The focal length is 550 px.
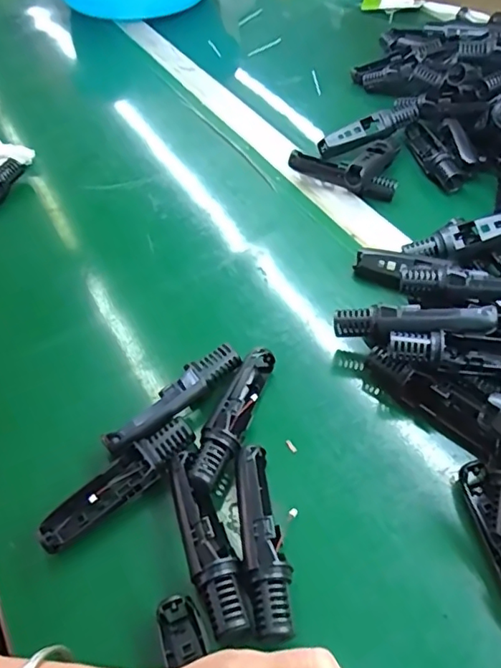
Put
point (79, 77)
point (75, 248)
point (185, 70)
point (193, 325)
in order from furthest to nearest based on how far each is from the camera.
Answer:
point (79, 77) → point (185, 70) → point (75, 248) → point (193, 325)

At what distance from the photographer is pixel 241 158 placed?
0.640m

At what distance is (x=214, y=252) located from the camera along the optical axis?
1.831ft

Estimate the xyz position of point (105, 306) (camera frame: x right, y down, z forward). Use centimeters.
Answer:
(-14.0, -2.7, 53.4)

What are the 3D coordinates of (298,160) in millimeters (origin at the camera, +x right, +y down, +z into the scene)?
(53, -191, 599)

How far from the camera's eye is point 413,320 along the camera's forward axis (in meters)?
0.422

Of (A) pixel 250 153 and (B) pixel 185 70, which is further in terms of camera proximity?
(B) pixel 185 70

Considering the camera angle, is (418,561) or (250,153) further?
(250,153)

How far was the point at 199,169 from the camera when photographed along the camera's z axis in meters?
0.651

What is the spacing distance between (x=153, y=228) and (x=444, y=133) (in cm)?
36.7

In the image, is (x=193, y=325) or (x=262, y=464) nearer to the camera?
(x=262, y=464)

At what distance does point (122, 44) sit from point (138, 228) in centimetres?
48.4

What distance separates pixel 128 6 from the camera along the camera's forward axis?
38.17 inches

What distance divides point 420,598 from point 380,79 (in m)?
0.640

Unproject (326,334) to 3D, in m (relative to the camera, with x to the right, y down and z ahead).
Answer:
(0.067, 0.000, 0.490)

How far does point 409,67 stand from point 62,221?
1.591 ft

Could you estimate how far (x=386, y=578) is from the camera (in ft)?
1.187

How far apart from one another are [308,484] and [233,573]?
0.283 feet

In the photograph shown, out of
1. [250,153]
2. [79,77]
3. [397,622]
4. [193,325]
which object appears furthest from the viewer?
[79,77]

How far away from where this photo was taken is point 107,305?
0.534 metres

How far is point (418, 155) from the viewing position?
0.640 m

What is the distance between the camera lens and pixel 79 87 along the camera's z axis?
96.6 centimetres

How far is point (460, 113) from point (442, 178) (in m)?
0.106
